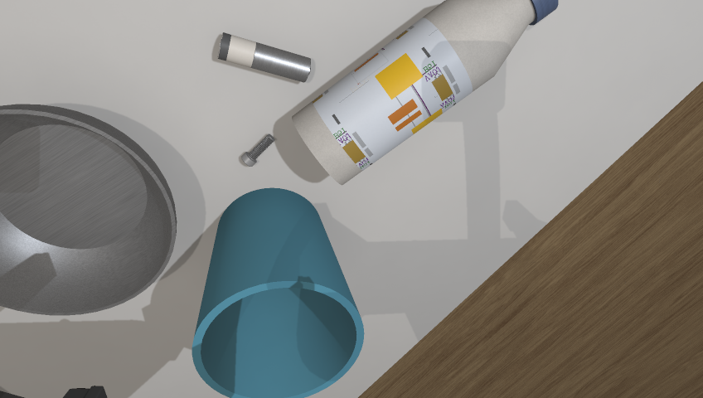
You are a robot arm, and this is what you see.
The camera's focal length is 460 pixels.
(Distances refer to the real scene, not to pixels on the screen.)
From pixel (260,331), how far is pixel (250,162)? 107 millimetres
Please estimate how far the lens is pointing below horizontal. 58°
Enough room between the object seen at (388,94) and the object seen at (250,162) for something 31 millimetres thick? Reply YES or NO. NO
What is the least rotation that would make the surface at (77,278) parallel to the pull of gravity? 33°
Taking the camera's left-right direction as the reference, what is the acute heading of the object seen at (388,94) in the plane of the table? 34°
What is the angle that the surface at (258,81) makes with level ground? 0°
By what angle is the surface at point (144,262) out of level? 64°
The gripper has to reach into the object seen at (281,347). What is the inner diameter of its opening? 79 millimetres
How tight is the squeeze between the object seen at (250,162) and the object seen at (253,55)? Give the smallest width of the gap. 38 millimetres
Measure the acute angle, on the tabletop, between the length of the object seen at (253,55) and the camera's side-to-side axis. 19°
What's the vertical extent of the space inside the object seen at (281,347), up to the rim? 98 millimetres
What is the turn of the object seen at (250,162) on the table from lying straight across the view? 42°
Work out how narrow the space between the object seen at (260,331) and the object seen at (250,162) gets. 20 millimetres
